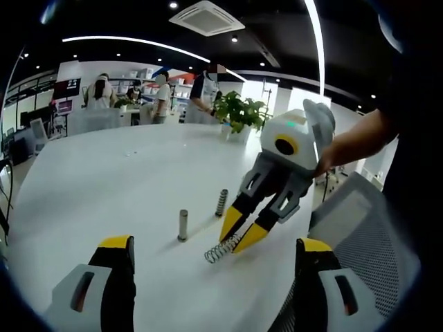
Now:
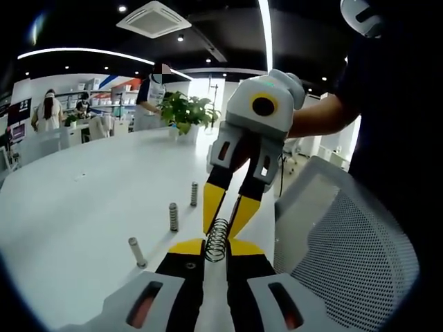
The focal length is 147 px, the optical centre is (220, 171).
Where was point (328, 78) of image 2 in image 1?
[377, 96]
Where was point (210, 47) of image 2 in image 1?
[264, 50]
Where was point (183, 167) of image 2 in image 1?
[232, 163]
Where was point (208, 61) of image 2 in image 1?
[262, 64]
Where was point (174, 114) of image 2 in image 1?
[229, 112]
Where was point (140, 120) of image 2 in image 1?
[192, 113]
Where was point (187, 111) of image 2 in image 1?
[242, 112]
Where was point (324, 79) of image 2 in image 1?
[373, 96]
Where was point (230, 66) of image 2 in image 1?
[283, 72]
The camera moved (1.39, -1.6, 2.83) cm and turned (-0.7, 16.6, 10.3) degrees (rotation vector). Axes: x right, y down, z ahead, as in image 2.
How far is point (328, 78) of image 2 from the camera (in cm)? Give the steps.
Same point in image 1: (377, 96)
Lens distortion: too large to triangulate
Depth by eye ≈ 274.7 cm
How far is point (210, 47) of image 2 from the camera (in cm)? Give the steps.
Same point in image 1: (264, 50)
Lens distortion: too large to triangulate
Depth by eye ≈ 302.7 cm
